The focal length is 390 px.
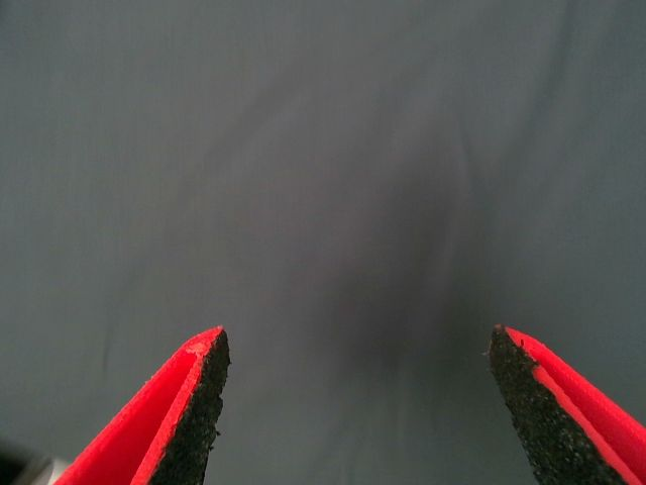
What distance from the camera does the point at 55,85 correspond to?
0.600ft

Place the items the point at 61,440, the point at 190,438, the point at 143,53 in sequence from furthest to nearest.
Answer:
1. the point at 61,440
2. the point at 143,53
3. the point at 190,438

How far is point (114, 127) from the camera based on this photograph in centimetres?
18.8

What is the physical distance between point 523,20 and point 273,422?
246 mm

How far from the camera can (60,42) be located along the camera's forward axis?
0.584 ft

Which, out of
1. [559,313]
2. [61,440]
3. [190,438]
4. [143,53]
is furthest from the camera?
[61,440]

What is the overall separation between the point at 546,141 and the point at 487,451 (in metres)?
0.181

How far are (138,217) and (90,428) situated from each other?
137mm

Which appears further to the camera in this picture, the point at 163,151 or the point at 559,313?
the point at 559,313

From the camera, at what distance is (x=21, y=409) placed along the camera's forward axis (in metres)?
0.229

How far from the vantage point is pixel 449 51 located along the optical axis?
0.178m

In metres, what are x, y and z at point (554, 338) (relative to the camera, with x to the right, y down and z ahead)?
(0.128, 0.050, 0.216)

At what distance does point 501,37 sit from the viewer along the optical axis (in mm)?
176

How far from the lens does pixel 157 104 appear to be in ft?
0.606

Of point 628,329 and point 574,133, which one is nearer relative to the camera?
point 574,133

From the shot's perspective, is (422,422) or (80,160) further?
(422,422)

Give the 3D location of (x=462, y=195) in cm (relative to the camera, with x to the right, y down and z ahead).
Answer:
(6.9, -2.7, 19.6)

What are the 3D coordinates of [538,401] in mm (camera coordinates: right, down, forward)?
(43, 30, 77)

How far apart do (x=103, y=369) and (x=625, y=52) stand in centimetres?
31.4

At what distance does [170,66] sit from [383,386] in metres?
0.200

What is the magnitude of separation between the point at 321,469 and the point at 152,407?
20.4cm

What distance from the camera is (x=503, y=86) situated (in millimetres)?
182

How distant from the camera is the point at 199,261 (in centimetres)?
20.5
